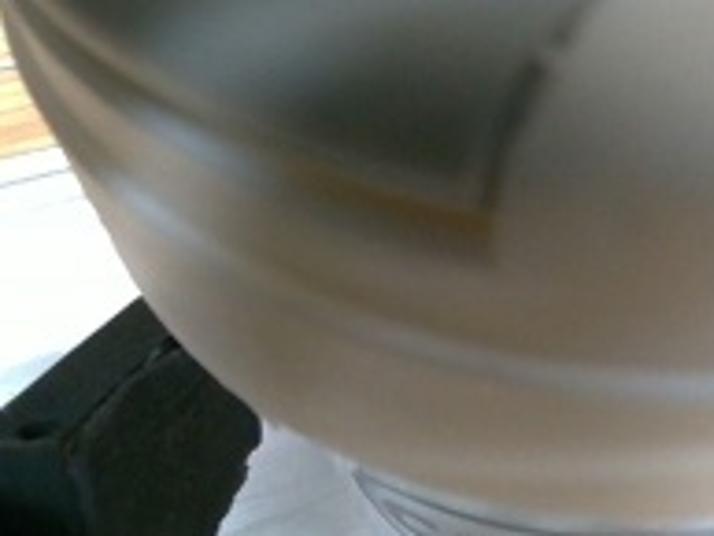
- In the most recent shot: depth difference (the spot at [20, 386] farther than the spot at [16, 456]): 0.090 metres
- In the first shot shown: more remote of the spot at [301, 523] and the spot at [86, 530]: the spot at [301, 523]
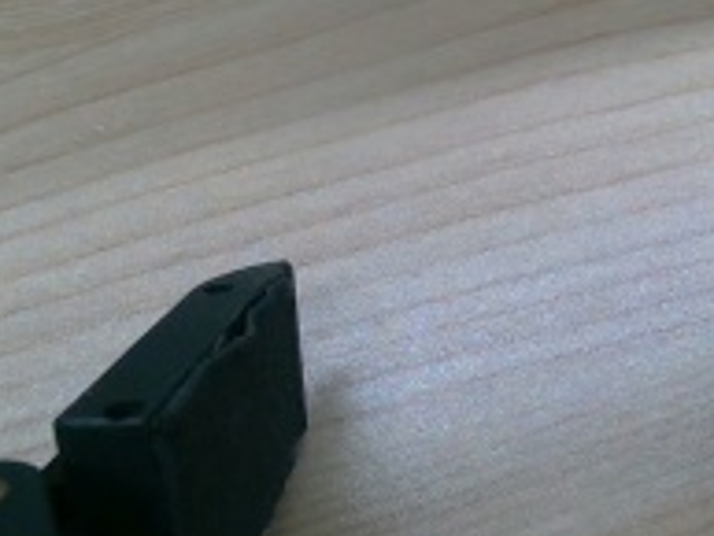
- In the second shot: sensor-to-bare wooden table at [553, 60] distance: 0.132 metres
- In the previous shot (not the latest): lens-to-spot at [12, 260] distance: 0.174 metres
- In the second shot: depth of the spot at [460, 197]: 0.122 metres
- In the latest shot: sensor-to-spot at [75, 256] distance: 0.127 metres
